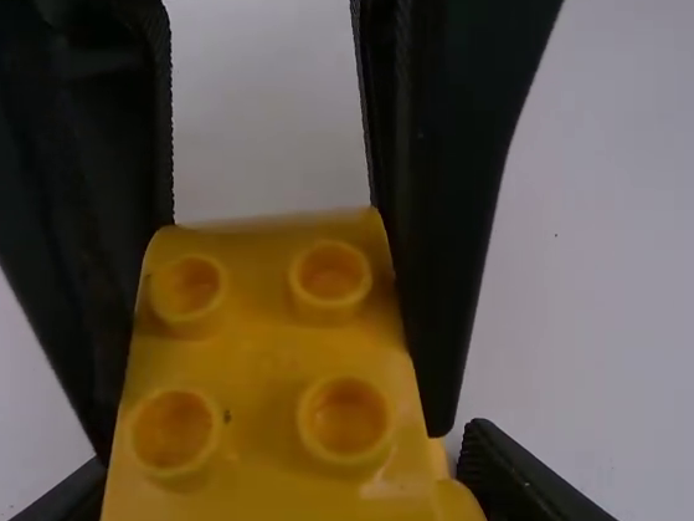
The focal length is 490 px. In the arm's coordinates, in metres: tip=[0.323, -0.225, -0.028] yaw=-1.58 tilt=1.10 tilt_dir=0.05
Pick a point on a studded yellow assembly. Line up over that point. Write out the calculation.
Studded yellow assembly: pixel (273, 358)
Going straight down, the gripper lands at: (309, 450)
Offset right in the picture ≈ 0.002 m
Offset up in the picture ≈ -0.004 m
Picture right, in the arm's axes = (cos(yaw), sin(yaw)) = (cos(-1.58), sin(-1.58)) = (-0.009, -1.000)
Picture up, in the arm's axes = (-sin(yaw), cos(yaw)) = (1.000, -0.009)
Move = offset right · picture right + offset up · picture up = 0.002 · (-0.009, -1.000) + (-0.004) · (1.000, -0.009) = (-0.004, -0.002) m
Target = tip + move = (0.323, -0.225) + (-0.004, -0.002) = (0.319, -0.227) m
Distance to move = √((-0.004)² + (-0.002)²) = 0.004 m
Lined up before the move (within 0.02 m)? 0.004 < 0.02, so yes
